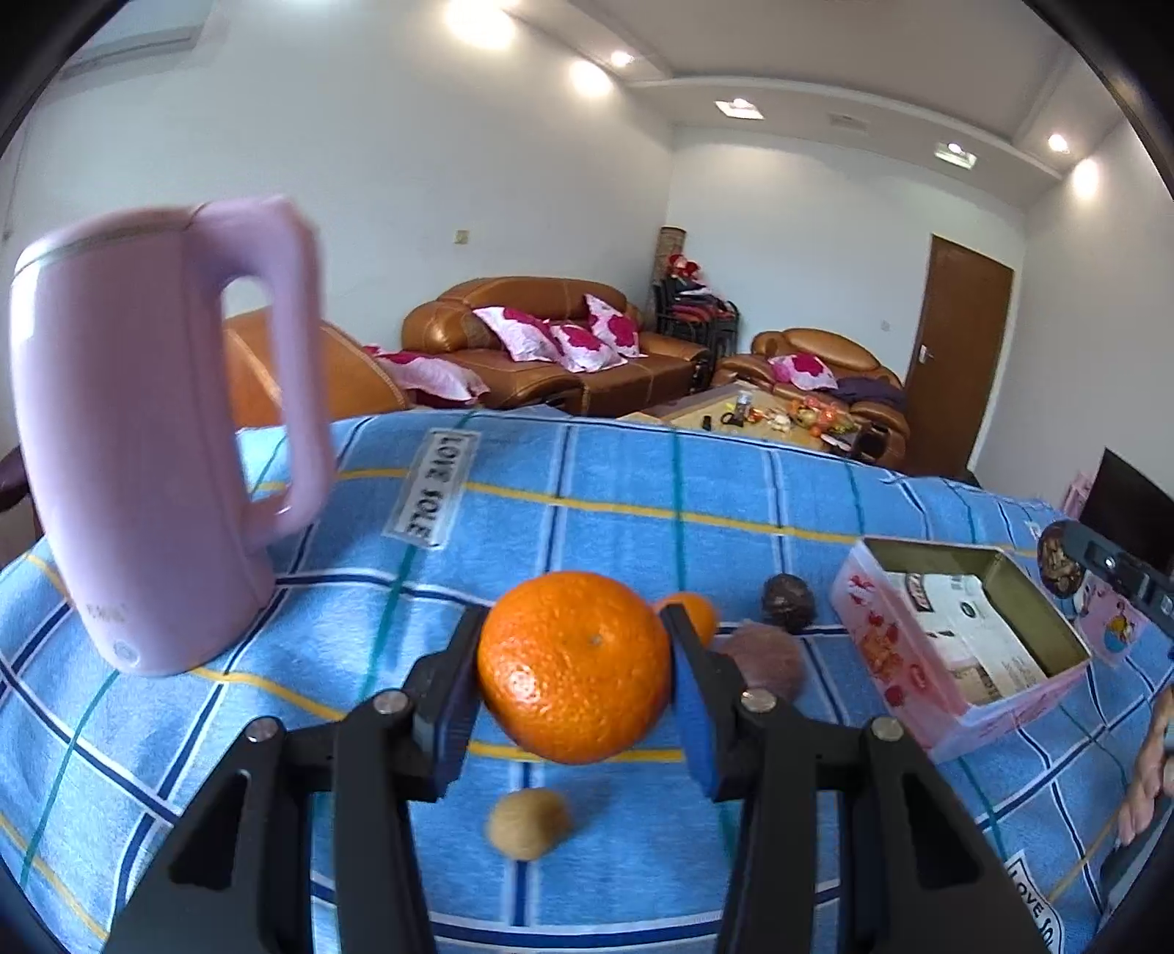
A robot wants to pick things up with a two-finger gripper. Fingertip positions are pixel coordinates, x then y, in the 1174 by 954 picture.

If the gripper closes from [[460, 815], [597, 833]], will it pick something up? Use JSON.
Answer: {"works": true}

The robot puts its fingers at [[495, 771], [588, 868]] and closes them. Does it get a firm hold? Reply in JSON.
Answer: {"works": true}

